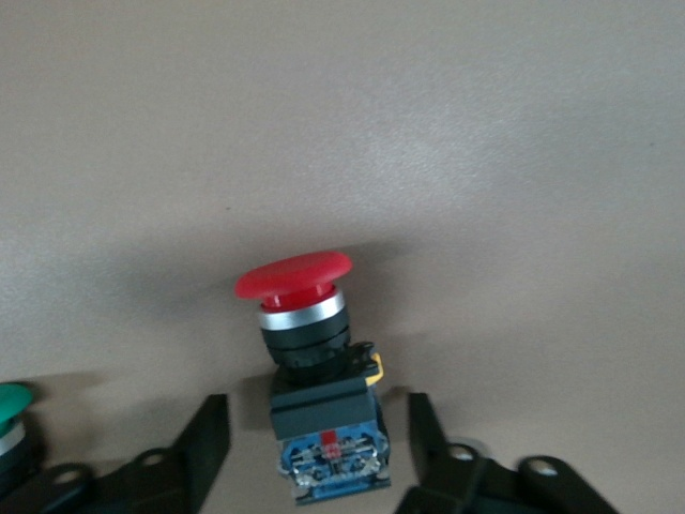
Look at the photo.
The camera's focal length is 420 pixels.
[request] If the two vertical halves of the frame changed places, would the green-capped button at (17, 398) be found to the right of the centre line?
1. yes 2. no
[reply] 1
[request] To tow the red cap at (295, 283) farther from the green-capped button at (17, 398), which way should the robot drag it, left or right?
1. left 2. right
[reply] 2
